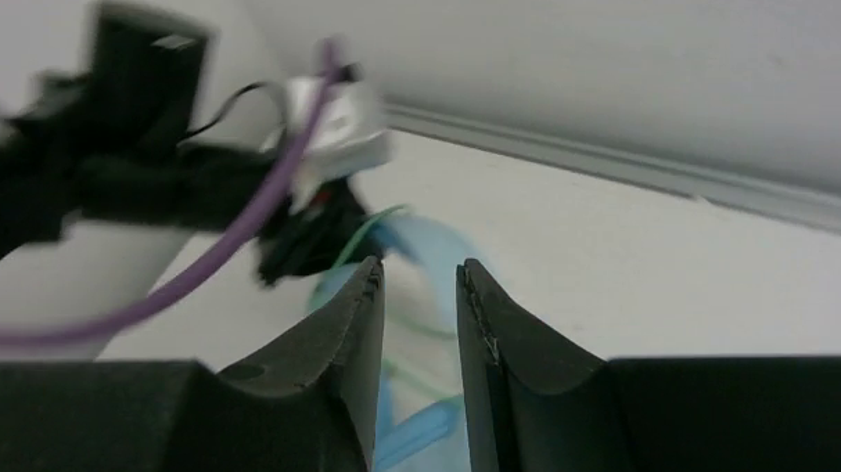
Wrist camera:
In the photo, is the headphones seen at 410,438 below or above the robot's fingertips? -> below
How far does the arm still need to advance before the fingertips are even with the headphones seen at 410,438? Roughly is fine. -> 18 mm
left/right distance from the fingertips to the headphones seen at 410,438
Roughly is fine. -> 5 mm to the left
